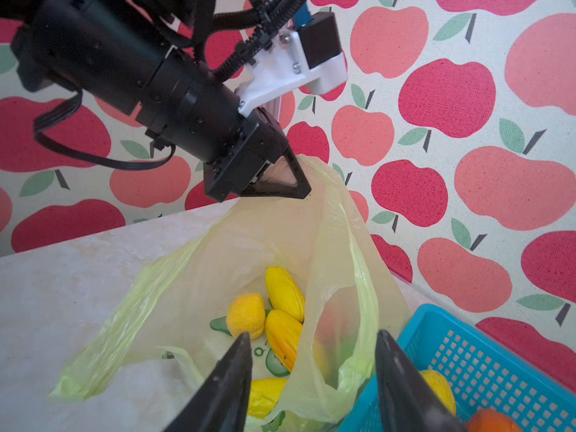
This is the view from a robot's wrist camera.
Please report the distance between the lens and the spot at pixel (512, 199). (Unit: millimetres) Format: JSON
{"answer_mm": 419}

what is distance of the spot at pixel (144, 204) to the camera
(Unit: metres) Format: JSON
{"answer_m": 0.691}

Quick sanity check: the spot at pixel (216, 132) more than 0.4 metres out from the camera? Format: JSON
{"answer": false}

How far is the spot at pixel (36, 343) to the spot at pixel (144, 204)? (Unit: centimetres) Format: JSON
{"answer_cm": 36.9}

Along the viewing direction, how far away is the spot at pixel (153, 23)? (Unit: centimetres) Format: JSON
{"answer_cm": 14.6}

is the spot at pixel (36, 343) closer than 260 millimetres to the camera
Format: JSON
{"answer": false}

